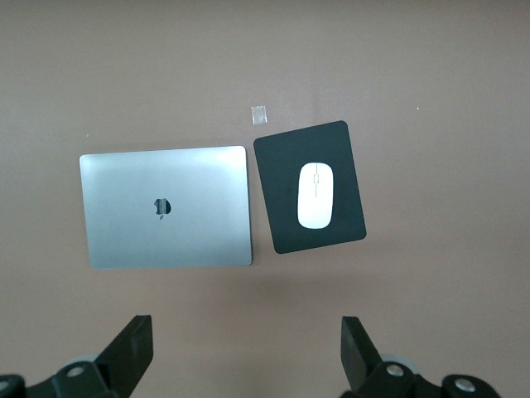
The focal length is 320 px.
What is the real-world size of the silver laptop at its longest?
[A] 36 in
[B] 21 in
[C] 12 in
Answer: [C]
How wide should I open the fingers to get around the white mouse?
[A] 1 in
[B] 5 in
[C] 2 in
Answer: [C]
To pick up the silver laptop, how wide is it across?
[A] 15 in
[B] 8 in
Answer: [B]
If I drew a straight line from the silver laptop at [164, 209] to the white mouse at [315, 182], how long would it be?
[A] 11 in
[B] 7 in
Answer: [A]
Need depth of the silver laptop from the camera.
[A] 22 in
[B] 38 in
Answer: [A]
